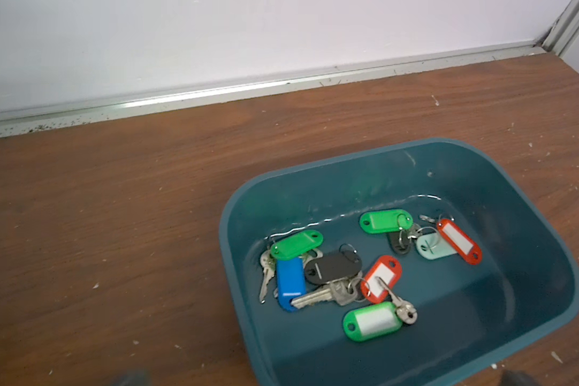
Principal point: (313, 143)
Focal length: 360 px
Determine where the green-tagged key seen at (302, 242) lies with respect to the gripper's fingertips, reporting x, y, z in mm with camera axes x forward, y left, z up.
213, 12, -6
